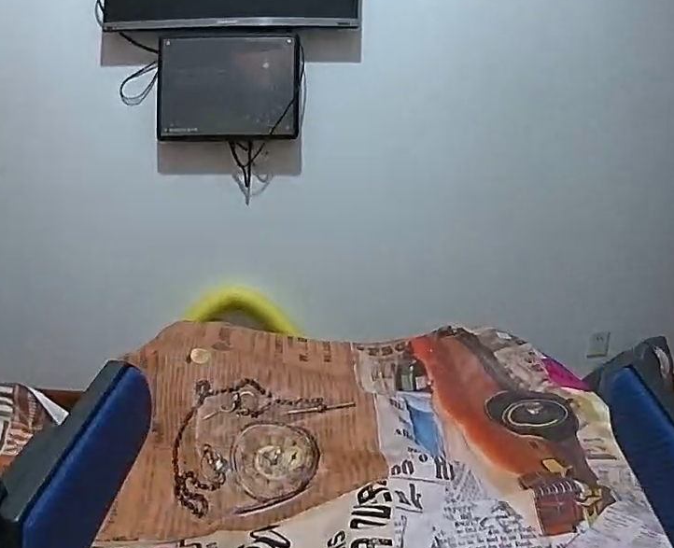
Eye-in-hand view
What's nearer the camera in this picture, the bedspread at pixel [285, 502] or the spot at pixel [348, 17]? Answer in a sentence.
That would be the bedspread at pixel [285, 502].
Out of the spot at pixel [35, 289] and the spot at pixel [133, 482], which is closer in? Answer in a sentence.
The spot at pixel [133, 482] is the nearer one.
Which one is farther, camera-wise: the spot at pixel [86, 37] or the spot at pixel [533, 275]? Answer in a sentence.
It would be the spot at pixel [533, 275].
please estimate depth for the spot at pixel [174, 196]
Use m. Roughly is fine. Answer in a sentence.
The depth is 1.6m.
